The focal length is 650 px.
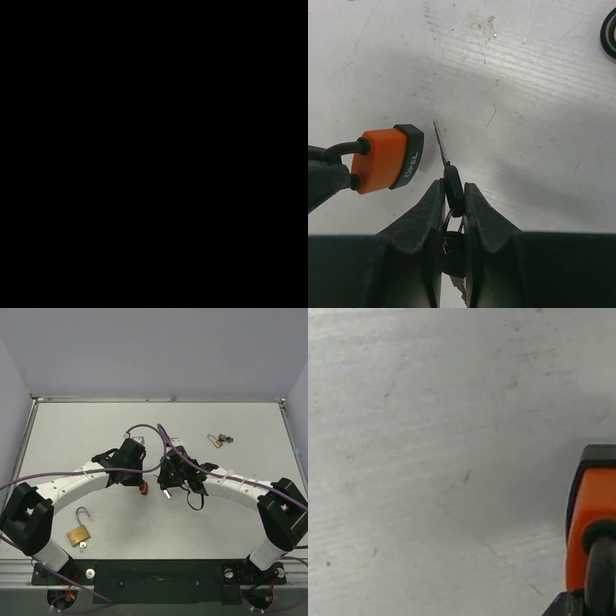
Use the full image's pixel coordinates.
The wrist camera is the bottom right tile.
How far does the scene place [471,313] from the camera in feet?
0.667

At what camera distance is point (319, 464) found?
8.45 inches

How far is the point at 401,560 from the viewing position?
0.221 metres

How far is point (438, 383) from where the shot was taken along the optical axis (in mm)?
208

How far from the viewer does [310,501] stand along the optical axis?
8.55 inches

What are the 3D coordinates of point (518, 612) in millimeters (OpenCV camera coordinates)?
(19, 52, 225)

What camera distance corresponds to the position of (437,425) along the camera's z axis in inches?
8.31

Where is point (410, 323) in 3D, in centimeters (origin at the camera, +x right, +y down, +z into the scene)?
(-1.3, -4.0, 20.4)

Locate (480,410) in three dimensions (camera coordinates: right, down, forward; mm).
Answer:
(7, -16, 210)

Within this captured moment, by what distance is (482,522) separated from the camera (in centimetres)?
21.8

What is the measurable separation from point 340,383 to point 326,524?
0.145ft

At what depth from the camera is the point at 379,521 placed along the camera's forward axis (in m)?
0.218

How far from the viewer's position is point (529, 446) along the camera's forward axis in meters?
0.212

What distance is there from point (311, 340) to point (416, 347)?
0.029m
